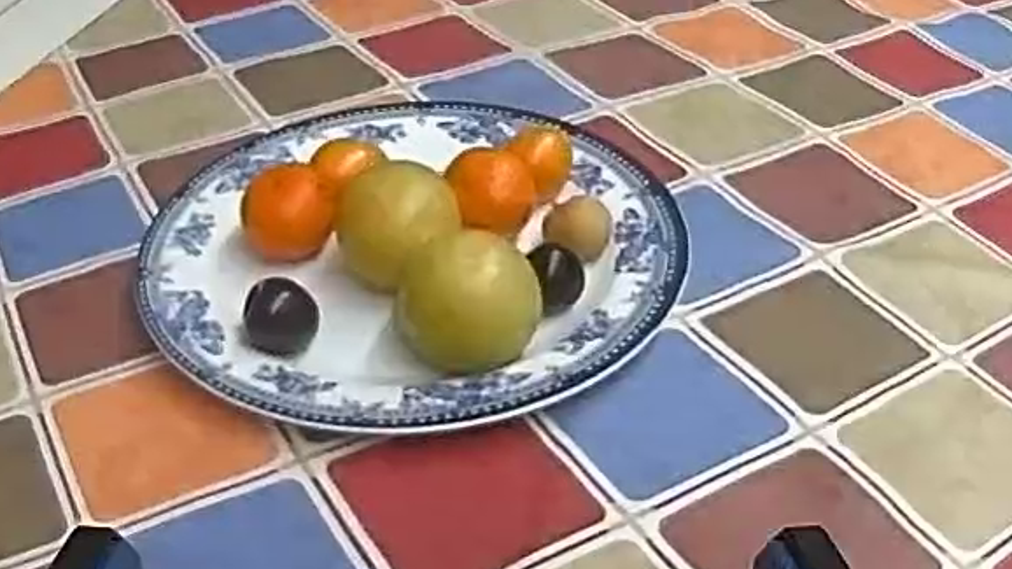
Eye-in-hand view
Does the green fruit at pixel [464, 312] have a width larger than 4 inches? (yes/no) no
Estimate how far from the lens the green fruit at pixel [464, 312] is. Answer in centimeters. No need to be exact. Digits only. 36
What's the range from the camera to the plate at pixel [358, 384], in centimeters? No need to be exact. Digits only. 37
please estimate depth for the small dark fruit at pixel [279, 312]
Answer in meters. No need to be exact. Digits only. 0.38
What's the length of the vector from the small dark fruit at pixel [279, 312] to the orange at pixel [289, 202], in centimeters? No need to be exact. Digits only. 6
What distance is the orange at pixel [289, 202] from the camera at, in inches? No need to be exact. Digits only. 16
